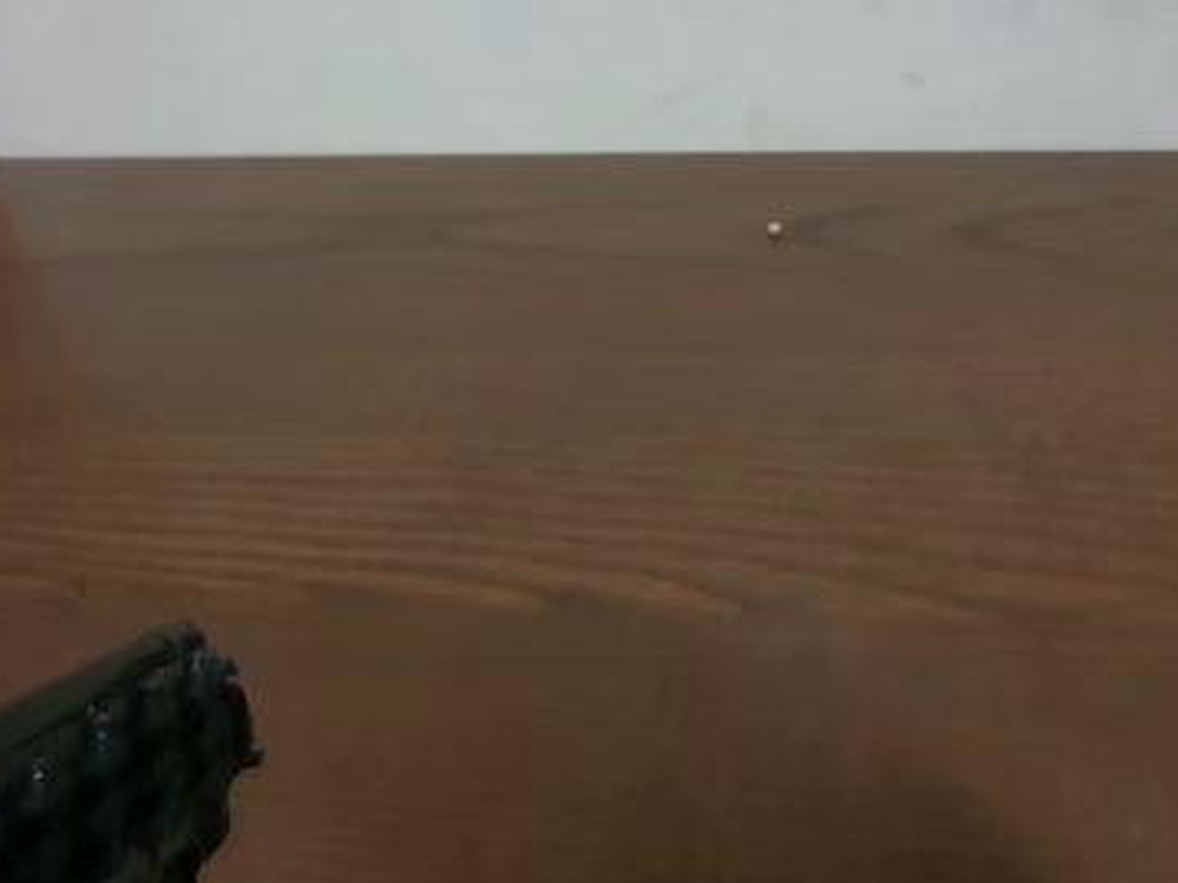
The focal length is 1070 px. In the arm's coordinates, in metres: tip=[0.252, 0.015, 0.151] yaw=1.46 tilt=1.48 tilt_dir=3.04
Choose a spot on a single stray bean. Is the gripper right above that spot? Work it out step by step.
Single stray bean: at (776, 228)
Going straight down, the gripper lands: below the image
Error right in the image ≈ 0.004 m
Error up in the image ≈ 0.417 m
Image right, in the arm's axes = (cos(yaw), sin(yaw)) = (cos(1.46), sin(1.46)) = (0.111, 0.994)
Image up, in the arm's axes = (-sin(yaw), cos(yaw)) = (-0.994, 0.111)
Move = error right · image right + error up · image up = 0.004 · (0.111, 0.994) + 0.417 · (-0.994, 0.111) = (-0.414, 0.050) m
New position = tip + move = (0.252, 0.015) + (-0.414, 0.050) = (-0.162, 0.065) m
Length of the move = √((-0.414)² + 0.050²) = 0.417 m
Lined up (within 0.02 m)? 0.417 ≥ 0.02, so no
